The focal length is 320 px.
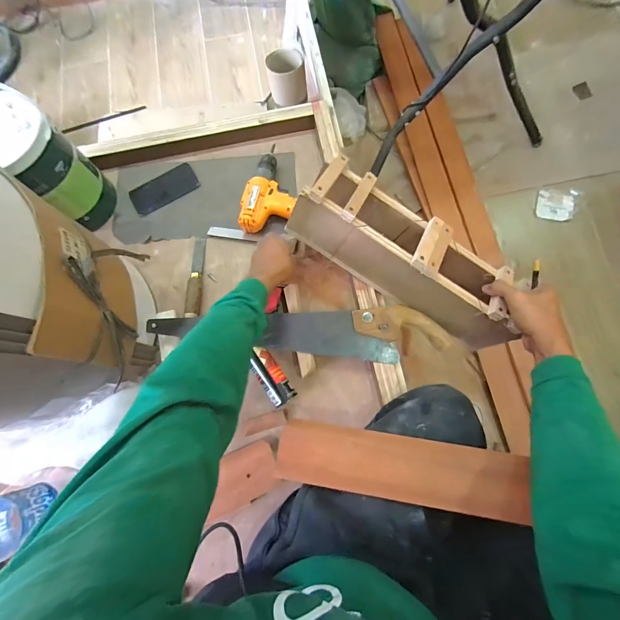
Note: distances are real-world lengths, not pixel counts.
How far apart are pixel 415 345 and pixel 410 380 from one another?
0.345 feet

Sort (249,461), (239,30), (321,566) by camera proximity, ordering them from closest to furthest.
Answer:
1. (321,566)
2. (249,461)
3. (239,30)

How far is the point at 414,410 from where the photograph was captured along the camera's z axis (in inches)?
19.62

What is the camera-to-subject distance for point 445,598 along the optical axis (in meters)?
0.423

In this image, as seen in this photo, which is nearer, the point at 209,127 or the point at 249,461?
the point at 249,461

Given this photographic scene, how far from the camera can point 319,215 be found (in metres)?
0.524

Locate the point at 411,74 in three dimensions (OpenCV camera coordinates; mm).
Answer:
(347, -803, 1085)

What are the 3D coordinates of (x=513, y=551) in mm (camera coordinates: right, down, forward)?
(277, 329, 434)

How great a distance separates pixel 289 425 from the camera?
47.7cm

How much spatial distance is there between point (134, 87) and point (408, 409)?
59.67 inches

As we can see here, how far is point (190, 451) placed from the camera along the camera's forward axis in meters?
0.267

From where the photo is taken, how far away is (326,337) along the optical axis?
61.1 centimetres

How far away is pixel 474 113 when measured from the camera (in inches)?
45.60

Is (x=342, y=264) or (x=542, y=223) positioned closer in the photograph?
(x=342, y=264)

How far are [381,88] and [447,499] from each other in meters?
1.271

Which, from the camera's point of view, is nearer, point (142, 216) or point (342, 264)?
point (342, 264)

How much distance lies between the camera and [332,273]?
683mm

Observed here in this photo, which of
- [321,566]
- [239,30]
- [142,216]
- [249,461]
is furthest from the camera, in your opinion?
[239,30]

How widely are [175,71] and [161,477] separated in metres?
1.538

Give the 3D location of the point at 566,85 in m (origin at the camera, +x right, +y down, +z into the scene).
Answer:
(0.904, -0.792, 1.123)

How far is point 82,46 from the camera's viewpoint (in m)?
1.288

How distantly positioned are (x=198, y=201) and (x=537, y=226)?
1.049 meters

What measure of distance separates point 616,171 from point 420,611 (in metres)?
1.329
